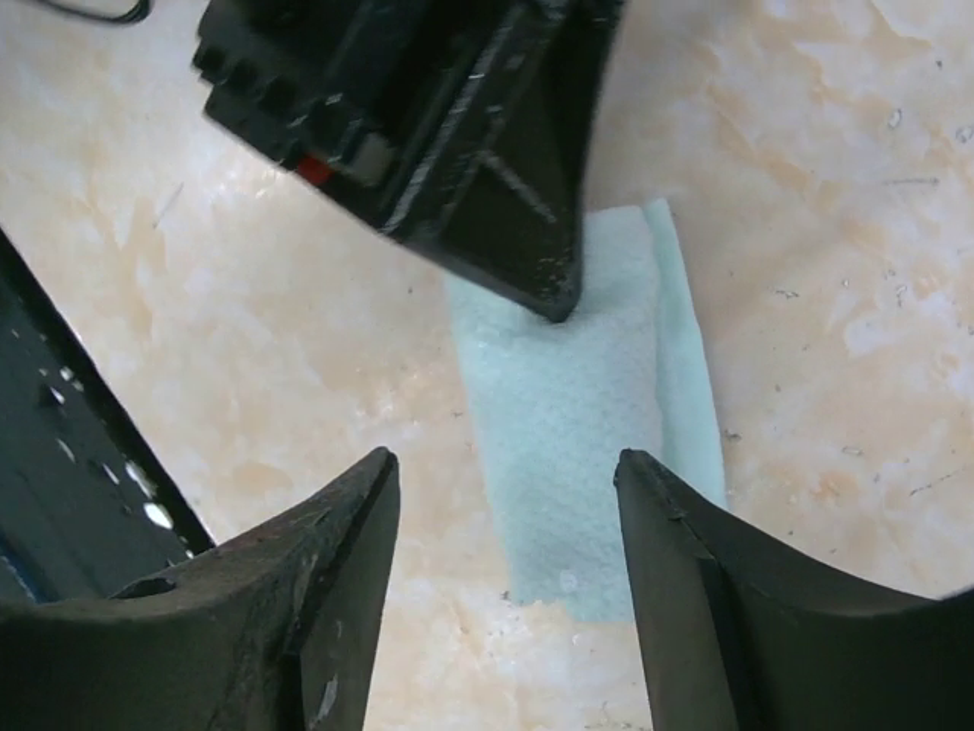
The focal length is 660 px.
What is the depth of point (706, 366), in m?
0.233
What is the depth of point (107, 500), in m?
0.251
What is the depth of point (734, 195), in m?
0.228
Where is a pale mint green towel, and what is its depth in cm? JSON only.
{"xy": [589, 389], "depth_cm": 20.9}
